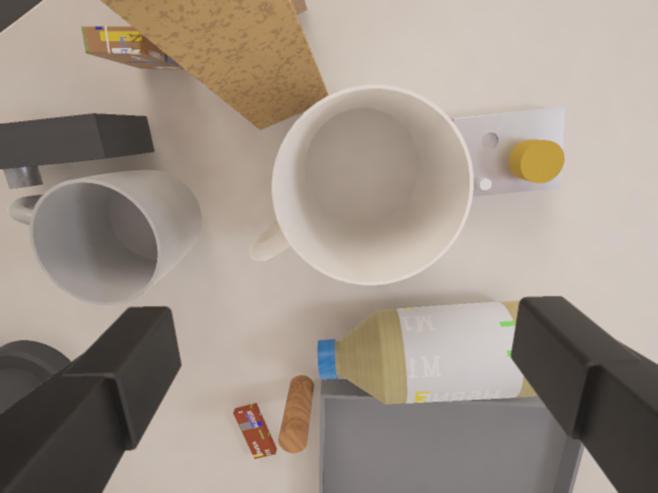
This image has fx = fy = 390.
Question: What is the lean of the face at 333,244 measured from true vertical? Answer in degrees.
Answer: About 2 deg

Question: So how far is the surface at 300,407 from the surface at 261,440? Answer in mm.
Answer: About 84 mm

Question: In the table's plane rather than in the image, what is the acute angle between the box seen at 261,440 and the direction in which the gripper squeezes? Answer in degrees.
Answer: About 74 deg

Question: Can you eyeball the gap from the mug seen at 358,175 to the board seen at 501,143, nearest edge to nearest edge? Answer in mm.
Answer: About 19 mm

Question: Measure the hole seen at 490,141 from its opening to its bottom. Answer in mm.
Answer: About 3 mm

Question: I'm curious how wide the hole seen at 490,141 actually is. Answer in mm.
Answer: About 11 mm

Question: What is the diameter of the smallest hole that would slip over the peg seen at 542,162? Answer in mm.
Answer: About 27 mm

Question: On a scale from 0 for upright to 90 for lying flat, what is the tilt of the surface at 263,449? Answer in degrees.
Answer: About 90 deg

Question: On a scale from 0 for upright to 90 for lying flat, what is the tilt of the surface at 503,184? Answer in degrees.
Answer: About 90 deg

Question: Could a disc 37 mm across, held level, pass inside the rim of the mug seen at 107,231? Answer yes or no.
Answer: Yes

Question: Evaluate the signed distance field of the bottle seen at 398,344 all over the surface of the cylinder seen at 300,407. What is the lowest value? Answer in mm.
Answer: About 30 mm

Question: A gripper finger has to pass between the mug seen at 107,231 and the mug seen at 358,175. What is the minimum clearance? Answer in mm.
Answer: About 51 mm

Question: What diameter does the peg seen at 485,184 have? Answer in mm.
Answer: About 8 mm

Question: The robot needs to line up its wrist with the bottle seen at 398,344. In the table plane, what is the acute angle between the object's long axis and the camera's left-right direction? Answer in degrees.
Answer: About 5 deg

